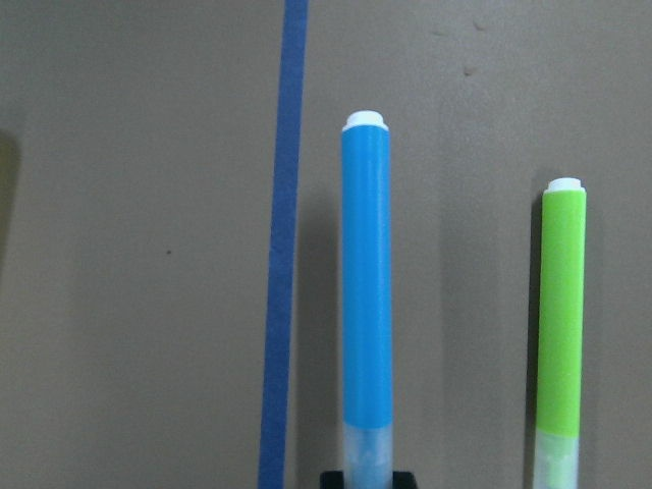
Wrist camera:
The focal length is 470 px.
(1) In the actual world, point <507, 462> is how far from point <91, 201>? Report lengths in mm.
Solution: ~196 millimeters
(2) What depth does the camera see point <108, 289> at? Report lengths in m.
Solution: ~0.189 meters
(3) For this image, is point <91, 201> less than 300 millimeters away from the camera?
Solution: yes
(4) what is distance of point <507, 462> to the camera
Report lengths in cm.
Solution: ~18.2 centimeters
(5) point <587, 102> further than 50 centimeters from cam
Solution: no
